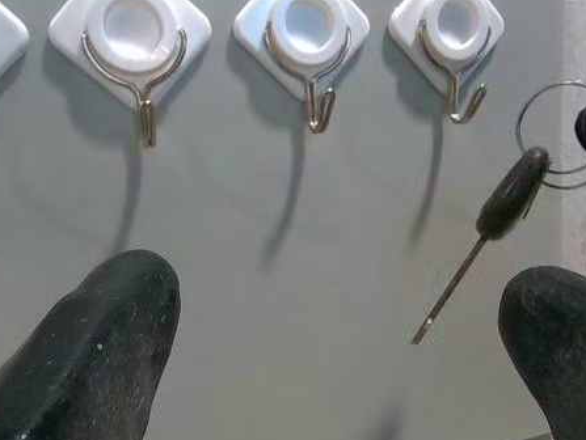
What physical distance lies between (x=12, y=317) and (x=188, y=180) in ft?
0.241

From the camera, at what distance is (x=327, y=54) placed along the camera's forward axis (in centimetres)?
19.4

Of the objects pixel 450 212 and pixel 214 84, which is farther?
pixel 450 212

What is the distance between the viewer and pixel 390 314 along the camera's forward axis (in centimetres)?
22.3

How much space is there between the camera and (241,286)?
0.201m

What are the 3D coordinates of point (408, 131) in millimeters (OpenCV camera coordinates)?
(46, -35, 215)

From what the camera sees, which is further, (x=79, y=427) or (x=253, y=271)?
(x=253, y=271)

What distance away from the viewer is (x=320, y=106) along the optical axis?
0.201 metres

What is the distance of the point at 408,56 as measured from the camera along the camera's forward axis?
0.211m

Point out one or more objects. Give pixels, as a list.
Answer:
- silver metal key ring [560, 134]
- thin metal blade [452, 283]

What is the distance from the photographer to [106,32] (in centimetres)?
17.0

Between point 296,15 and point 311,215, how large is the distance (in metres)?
0.073

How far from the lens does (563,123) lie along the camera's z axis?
243 millimetres

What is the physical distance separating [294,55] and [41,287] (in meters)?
0.117

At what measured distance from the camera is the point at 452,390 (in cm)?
23.9

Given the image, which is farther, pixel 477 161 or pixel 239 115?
pixel 477 161

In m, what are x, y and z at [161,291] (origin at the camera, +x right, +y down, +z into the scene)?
(-0.022, 0.012, 0.091)

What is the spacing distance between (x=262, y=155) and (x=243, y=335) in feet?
0.225
